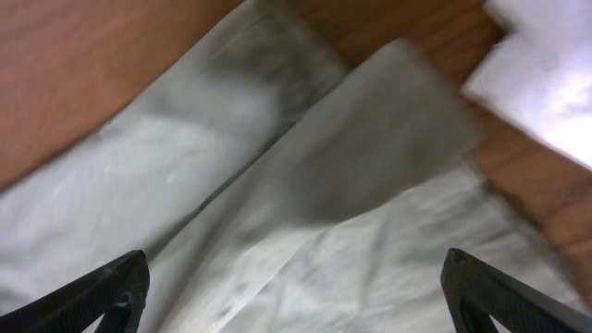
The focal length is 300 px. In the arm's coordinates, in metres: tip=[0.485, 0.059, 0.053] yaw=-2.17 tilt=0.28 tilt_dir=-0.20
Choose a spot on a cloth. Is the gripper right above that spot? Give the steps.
Cloth: pixel (282, 204)
Spot straight below the gripper: (306, 216)
Error right in the picture ≈ -0.013 m
Error up in the picture ≈ 0.006 m
Picture right, in the arm's axes = (cos(yaw), sin(yaw)) = (cos(-2.17), sin(-2.17)) = (-0.564, -0.826)
Picture up, in the arm's axes = (-sin(yaw), cos(yaw)) = (0.826, -0.564)
Move = error right × picture right + error up × picture up = -0.013 × (-0.564, -0.826) + 0.006 × (0.826, -0.564) = (0.012, 0.007) m
Target = tip + move = (0.485, 0.059) + (0.012, 0.007) = (0.497, 0.066) m
Length of the move = √(0.012² + 0.007²) = 0.014 m
Lined up (within 0.02 m)? 0.014 < 0.02, so yes
